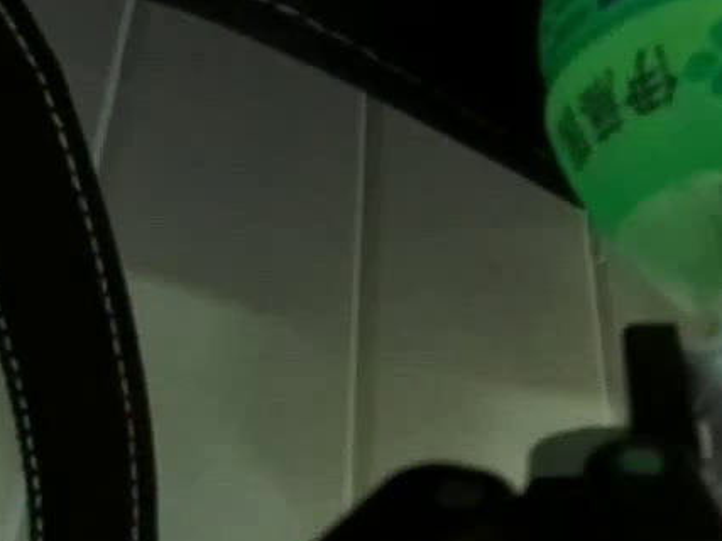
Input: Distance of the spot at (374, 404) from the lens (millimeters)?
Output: around 367 mm
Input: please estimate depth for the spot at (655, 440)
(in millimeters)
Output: around 127 mm
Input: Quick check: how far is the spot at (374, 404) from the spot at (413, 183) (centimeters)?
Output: around 9 cm
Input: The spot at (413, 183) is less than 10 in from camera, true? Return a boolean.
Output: false
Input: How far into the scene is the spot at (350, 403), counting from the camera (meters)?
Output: around 0.37 m
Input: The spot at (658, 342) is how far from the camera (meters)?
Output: around 0.15 m
